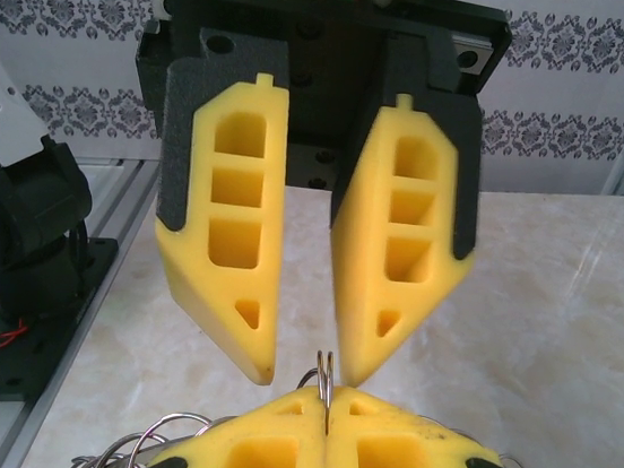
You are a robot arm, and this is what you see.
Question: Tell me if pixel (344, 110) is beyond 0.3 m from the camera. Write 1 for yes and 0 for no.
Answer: 0

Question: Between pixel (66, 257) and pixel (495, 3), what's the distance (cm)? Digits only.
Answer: 58.5

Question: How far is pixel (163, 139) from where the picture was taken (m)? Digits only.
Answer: 0.094

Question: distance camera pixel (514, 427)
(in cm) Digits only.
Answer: 32.8

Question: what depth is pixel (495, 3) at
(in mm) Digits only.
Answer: 575

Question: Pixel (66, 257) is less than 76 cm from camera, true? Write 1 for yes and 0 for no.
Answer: 1

